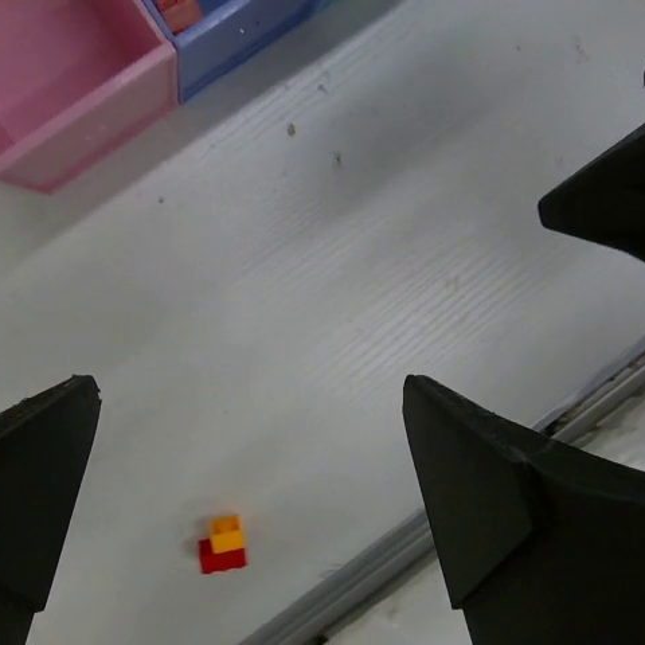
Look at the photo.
To reach the red lego located at (x=214, y=563) from the image centre, should the gripper move towards or away from the image's right edge?
=> away from
Is less or more of the pink bin located at (x=46, y=83) found on the photo's right half than on its left half?
=> less
